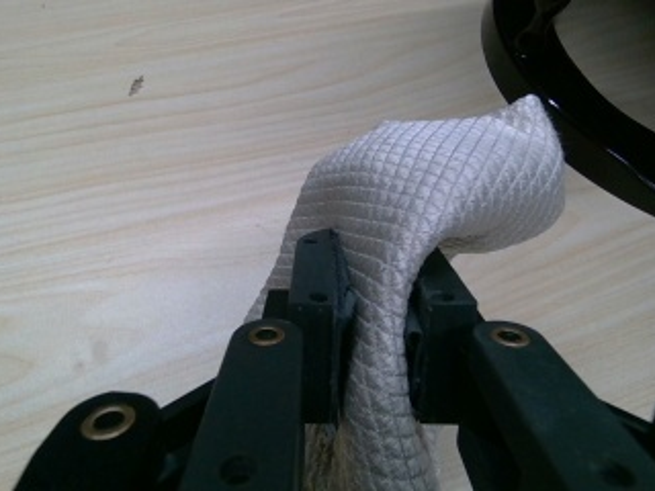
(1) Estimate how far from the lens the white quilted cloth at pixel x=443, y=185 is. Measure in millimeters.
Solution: It's 92 millimeters away.
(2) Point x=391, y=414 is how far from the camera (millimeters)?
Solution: Roughly 81 millimeters from the viewpoint.
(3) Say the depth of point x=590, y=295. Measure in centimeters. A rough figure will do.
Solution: Its depth is about 19 centimeters.
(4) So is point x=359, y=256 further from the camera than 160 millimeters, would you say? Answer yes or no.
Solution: No
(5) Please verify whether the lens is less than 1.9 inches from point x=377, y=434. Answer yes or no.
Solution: No
